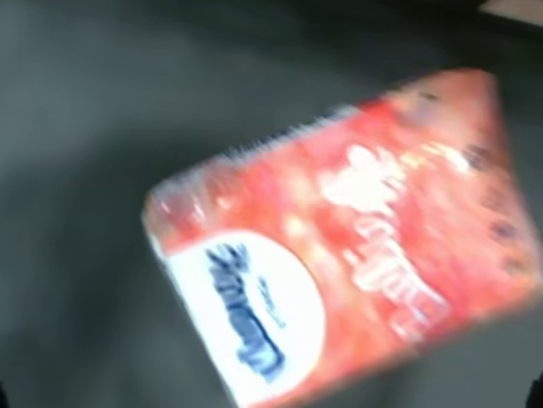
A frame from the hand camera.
Measured along its longest side, the gummy bag at (346, 243) is about 74 mm.
The physical width of the gummy bag at (346, 243) comes out to 52 mm.
The camera is separated from the gummy bag at (346, 243) by 109 mm.
